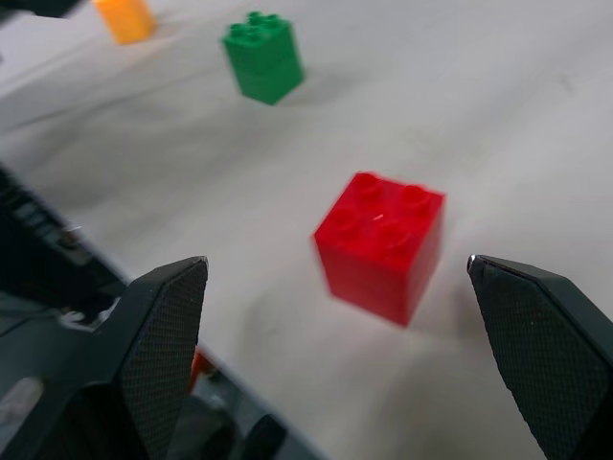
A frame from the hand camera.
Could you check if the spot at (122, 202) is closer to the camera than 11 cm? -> No
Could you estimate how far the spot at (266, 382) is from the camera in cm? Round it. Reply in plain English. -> By my estimate, the spot at (266, 382) is 13 cm from the camera.
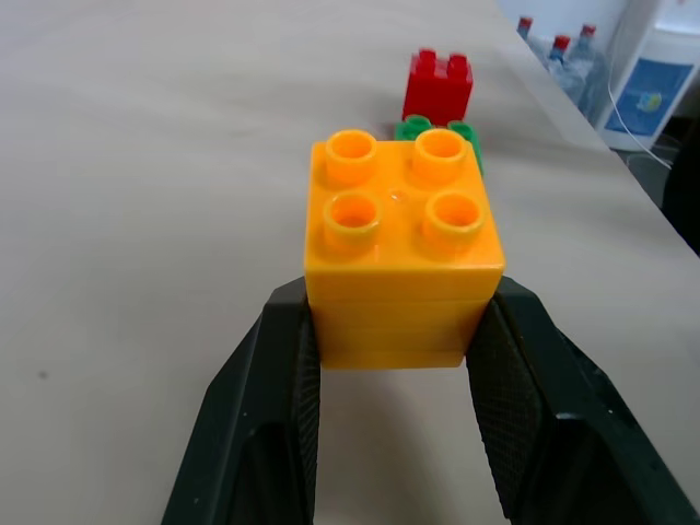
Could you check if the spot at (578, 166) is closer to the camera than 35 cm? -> Yes
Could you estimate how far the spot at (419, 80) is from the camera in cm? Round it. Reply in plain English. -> By my estimate, the spot at (419, 80) is 20 cm from the camera.
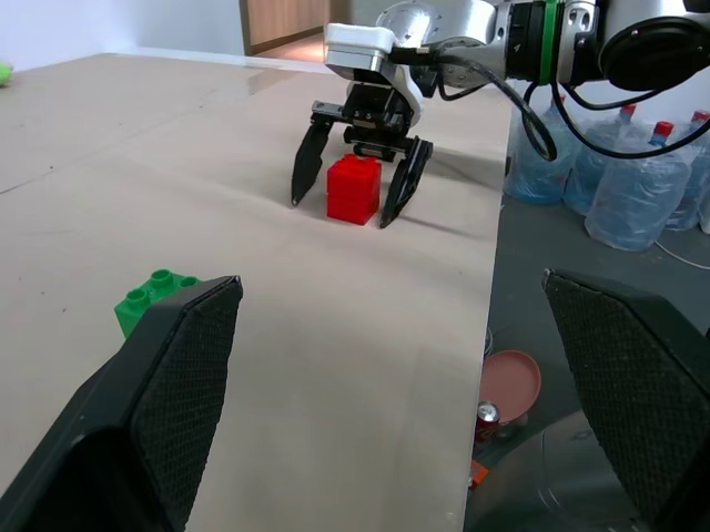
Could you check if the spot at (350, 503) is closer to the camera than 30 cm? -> Yes
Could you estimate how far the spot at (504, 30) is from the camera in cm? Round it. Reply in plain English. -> By my estimate, the spot at (504, 30) is 33 cm from the camera.
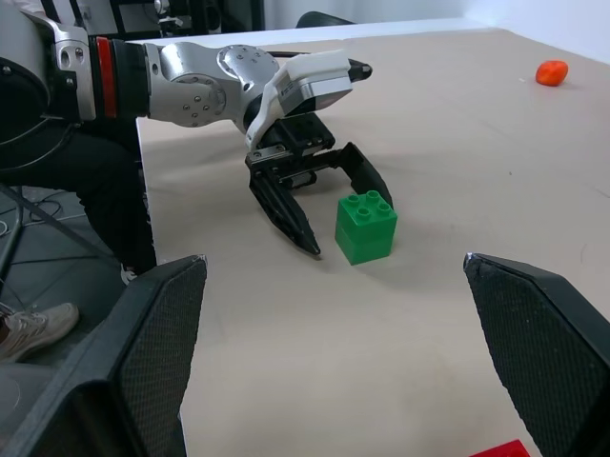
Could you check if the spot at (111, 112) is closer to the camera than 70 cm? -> Yes
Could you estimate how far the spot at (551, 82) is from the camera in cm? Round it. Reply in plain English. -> By my estimate, the spot at (551, 82) is 52 cm from the camera.
